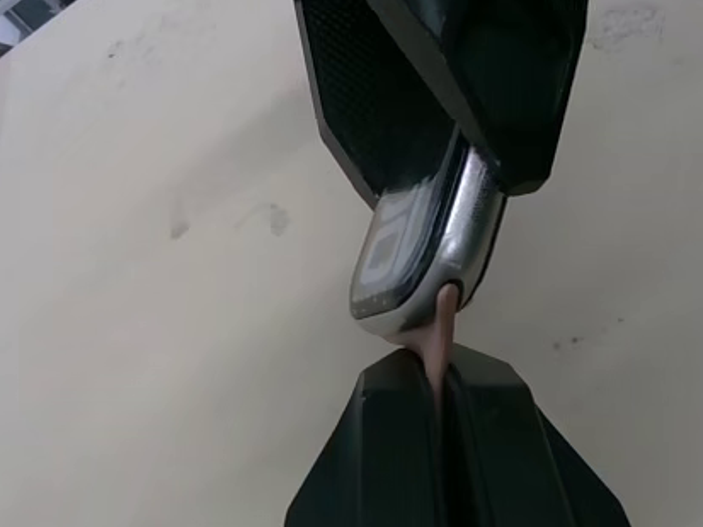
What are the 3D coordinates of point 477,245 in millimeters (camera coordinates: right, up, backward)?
(16, 2, -85)

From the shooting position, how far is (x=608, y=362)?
0.157 metres

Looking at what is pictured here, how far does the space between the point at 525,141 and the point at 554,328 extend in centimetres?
10.1

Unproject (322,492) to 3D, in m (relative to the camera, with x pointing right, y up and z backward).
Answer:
(-0.003, -0.024, -0.068)

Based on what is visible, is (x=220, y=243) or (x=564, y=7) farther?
(x=220, y=243)

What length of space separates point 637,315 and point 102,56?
42.4 centimetres

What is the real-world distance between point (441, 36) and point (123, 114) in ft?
1.162

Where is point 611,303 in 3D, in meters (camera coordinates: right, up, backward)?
(0.066, -0.010, -0.166)

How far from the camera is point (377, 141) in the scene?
0.387ft

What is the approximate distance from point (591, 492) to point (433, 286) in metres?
0.032

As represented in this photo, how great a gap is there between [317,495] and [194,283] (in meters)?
0.204

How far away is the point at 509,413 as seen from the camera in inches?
2.86

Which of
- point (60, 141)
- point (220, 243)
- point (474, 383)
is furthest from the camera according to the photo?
point (60, 141)

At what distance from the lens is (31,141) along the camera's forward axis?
45.1 centimetres

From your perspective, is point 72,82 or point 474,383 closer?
point 474,383

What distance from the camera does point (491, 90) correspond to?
3.11 inches

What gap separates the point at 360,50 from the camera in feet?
0.409

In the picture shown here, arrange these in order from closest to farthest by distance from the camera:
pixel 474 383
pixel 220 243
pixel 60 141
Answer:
pixel 474 383, pixel 220 243, pixel 60 141

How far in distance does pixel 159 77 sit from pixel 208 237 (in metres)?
0.169

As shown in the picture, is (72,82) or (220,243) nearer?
(220,243)

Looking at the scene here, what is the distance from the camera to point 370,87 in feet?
0.401

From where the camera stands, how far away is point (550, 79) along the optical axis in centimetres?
8.2

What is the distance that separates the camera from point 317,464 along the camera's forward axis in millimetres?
72
